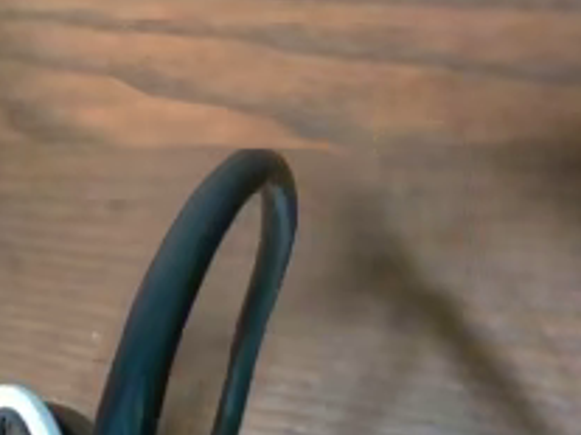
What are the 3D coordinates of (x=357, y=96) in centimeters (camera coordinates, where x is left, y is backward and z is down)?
(-1.4, -22.0, -2.8)

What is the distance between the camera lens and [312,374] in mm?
210

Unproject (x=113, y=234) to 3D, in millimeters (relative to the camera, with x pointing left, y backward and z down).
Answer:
(48, -241, 4)

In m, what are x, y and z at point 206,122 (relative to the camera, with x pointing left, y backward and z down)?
(0.022, -0.236, -0.024)

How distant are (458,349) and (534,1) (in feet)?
0.246

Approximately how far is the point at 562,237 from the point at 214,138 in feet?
0.278

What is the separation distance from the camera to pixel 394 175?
8.38 inches

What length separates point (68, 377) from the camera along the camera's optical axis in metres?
0.238

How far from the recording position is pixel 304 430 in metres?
0.208

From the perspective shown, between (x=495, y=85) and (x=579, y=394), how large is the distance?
6.6 centimetres

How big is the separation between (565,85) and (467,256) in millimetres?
40

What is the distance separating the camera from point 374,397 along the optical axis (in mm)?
204

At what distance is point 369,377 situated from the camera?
0.205 metres

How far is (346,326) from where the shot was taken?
8.26 inches

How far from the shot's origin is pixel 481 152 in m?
0.206

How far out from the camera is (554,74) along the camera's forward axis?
8.01 inches
